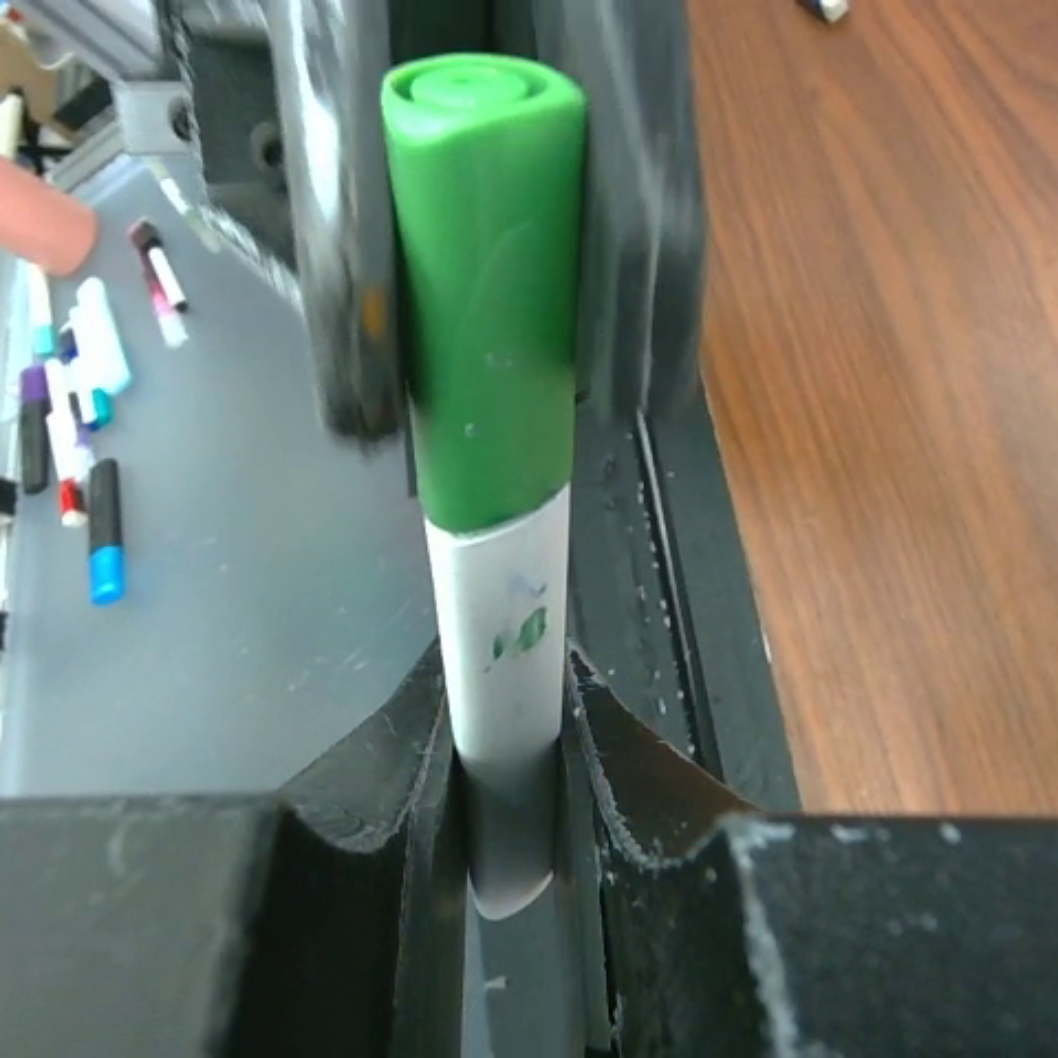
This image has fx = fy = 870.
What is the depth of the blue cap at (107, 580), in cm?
59.6
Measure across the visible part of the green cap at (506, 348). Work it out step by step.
Real size: about 3.4 cm
Opposite edges: (479, 57), (522, 513)
Apparent size = sqrt((522 - 479)^2 + (513 - 57)^2) = 458 px
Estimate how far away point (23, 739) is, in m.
0.59
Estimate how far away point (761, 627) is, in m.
0.35
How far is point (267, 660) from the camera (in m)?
0.49
